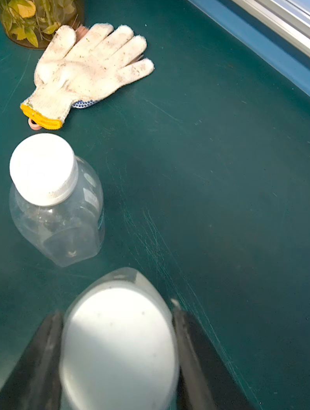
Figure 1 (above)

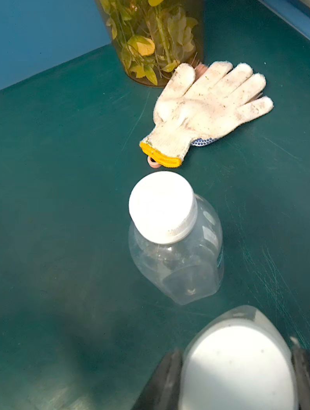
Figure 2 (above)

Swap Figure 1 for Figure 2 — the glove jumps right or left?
right

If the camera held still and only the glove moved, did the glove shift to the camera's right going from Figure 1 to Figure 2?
yes

